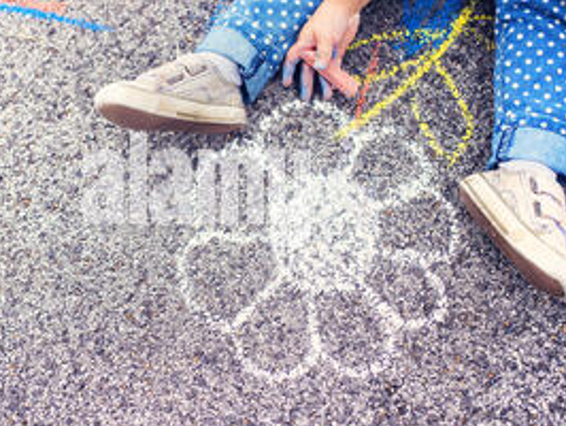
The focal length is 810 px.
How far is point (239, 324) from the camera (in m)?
0.862
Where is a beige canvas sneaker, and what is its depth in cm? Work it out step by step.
Location: (175, 99)
Edge pixels: (96, 101), (241, 99)
Span in pixels = √((241 − 96)² + (101 − 99)²) = 145 px
Real span ≈ 15.4 cm
Distance from the camera = focal length × real span ÷ span in pixels = 810 × 15.4 ÷ 145 = 86.0 cm
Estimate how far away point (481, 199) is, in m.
0.832
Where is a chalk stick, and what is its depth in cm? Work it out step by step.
Location: (335, 75)
Edge pixels: (301, 54), (358, 92)
Span in pixels = √((358 − 301)² + (92 − 54)²) = 69 px
Real span ≈ 7.8 cm
Distance from the camera = focal length × real span ÷ span in pixels = 810 × 7.8 ÷ 69 = 91.6 cm
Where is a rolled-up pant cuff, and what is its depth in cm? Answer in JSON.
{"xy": [535, 150], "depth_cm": 83.0}
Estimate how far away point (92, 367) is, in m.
0.855
